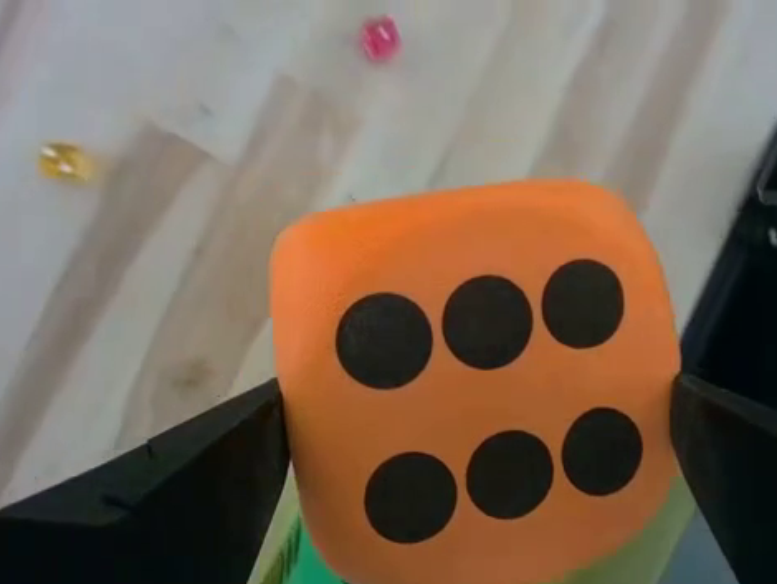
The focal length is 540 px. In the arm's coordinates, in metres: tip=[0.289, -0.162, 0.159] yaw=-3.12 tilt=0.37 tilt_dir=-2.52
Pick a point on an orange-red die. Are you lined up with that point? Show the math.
Orange-red die: at (471, 389)
Where the gripper would land: (485, 396)
Gap right in the image: about -0.007 m
Gap up in the image: about 0.005 m
Image right, in the arm's axes = (cos(yaw), sin(yaw)) = (cos(-3.12), sin(-3.12)) = (-1.000, -0.022)
Image up, in the arm's axes = (-sin(yaw), cos(yaw)) = (0.022, -1.000)
Move = gap right * image right + gap up * image up = -0.007 * (-1.000, -0.022) + 0.005 * (0.022, -1.000) = (0.007, -0.005) m
Goal = tip + move = (0.289, -0.162) + (0.007, -0.005) = (0.296, -0.167) m
Length of the move = sqrt(0.007^2 + (-0.005)^2) = 0.009 m
Lined up (within 0.02 m)? 0.009 < 0.02, so yes
